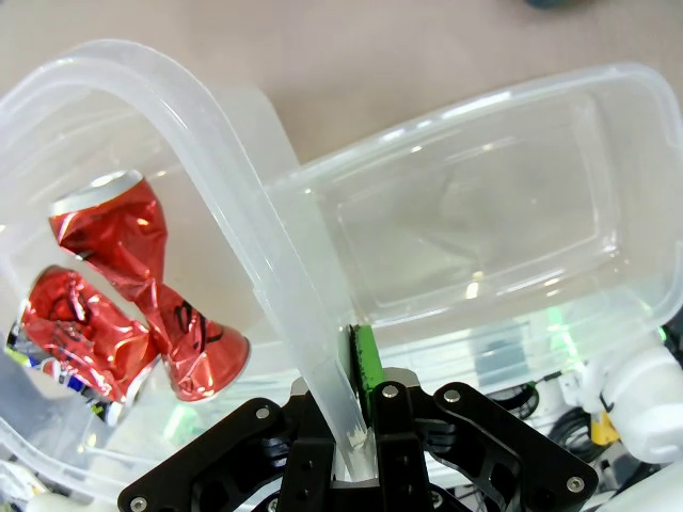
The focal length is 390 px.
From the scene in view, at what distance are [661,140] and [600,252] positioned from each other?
130mm

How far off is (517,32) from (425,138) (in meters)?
0.123

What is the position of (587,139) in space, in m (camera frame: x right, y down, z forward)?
(0.215, -0.109, 0.281)

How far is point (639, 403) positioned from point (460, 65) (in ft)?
1.247

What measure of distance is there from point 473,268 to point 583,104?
0.183 m

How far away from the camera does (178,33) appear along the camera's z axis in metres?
0.290

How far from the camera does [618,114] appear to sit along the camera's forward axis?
26.5 cm

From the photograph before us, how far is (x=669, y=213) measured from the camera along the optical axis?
29.0cm

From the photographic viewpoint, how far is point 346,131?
31.3cm

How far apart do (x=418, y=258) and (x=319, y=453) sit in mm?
278

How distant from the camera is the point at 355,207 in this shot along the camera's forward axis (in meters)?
0.339

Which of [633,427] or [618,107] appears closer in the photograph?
[618,107]

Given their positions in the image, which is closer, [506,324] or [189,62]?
[189,62]

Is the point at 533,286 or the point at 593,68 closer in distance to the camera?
the point at 593,68

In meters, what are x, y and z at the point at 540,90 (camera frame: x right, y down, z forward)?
(0.166, -0.145, 0.272)

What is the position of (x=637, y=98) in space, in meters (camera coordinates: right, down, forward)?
(0.267, -0.149, 0.254)

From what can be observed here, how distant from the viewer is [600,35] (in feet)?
0.783

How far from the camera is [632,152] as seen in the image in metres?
0.276

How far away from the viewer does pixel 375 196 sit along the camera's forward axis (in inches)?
13.09

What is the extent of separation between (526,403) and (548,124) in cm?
37.1

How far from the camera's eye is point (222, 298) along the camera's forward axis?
38.8cm
